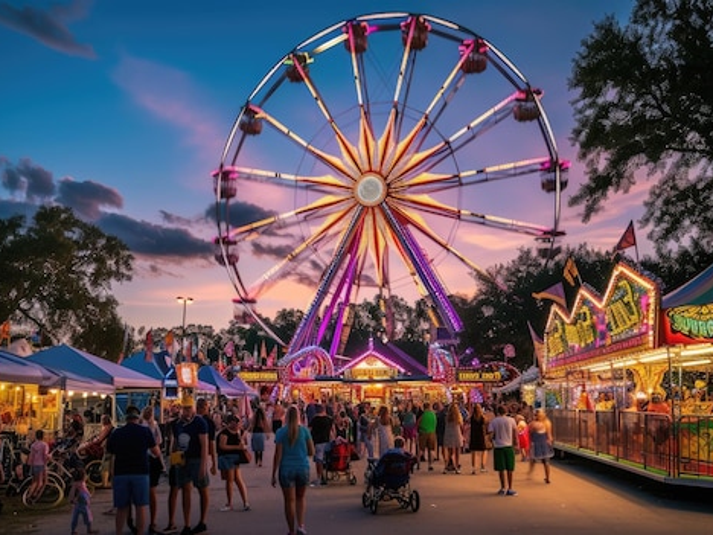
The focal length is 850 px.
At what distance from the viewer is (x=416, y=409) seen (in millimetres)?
26521

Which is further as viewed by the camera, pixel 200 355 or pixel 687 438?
pixel 200 355

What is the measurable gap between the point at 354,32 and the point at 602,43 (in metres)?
14.5

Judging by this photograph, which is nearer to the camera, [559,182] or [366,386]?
[559,182]

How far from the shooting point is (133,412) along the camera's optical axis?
9394 mm

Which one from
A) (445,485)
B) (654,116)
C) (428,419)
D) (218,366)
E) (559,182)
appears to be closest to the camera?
(445,485)

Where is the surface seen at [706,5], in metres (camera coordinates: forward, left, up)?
(24.08, -9.69, 7.27)

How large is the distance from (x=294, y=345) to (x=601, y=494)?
105 ft

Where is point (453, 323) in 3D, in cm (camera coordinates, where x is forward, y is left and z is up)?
(3909, -440, -257)

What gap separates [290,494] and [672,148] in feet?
65.2

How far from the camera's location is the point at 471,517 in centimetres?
1172

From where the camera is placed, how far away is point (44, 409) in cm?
2517

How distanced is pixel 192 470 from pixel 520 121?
1149 inches

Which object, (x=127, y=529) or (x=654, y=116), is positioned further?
(x=654, y=116)

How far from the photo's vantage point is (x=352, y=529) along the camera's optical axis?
10.7 m

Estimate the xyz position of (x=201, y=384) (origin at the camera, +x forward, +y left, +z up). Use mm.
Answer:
(33243, 6049, -4589)

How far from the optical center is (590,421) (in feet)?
63.1

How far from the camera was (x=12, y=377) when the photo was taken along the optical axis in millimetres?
15642

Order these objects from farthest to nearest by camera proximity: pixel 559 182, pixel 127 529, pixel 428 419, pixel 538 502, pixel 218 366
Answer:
pixel 218 366
pixel 559 182
pixel 428 419
pixel 538 502
pixel 127 529

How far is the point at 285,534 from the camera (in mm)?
10156

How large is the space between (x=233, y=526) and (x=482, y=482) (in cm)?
730

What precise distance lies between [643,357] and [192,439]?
12116 mm

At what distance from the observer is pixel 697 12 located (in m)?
24.4
